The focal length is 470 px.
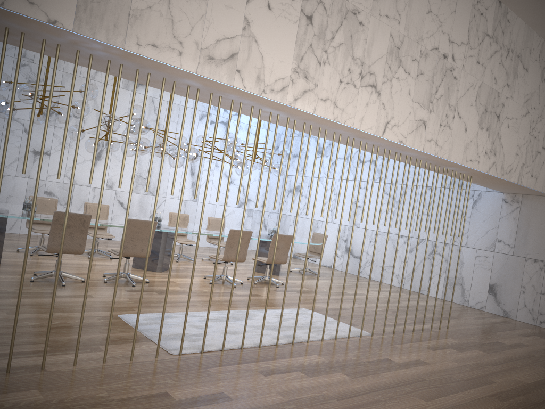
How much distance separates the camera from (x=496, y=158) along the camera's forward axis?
7.37 m

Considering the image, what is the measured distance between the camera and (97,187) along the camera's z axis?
450 inches

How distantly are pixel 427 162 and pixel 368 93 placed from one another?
2.27m

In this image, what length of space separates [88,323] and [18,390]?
1.70 metres

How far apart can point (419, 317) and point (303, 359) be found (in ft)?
12.7

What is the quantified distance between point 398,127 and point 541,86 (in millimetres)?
4073

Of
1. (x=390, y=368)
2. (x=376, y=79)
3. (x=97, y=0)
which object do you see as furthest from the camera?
(x=376, y=79)

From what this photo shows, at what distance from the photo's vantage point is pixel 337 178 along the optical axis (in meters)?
13.4

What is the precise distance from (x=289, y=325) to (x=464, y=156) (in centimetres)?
345

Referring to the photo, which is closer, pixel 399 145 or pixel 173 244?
pixel 173 244

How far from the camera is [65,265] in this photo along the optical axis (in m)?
7.76

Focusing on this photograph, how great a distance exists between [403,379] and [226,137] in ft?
9.71

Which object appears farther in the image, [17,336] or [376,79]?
[376,79]

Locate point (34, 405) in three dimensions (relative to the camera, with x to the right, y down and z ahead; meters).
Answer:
(-1.54, 1.31, 3.07)

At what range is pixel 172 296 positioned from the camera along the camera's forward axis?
6761 millimetres

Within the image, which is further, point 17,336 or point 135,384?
point 17,336

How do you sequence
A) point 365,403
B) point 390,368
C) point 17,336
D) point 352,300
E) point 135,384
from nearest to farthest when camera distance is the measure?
point 135,384 → point 365,403 → point 17,336 → point 390,368 → point 352,300

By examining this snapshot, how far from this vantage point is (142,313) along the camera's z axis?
563cm

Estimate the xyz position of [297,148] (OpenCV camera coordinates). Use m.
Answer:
(0.78, -1.77, 14.85)

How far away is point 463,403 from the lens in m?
4.30

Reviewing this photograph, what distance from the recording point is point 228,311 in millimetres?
4704

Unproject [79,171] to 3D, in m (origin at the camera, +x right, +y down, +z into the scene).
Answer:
(-4.55, -0.79, 11.14)

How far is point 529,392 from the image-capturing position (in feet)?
16.2
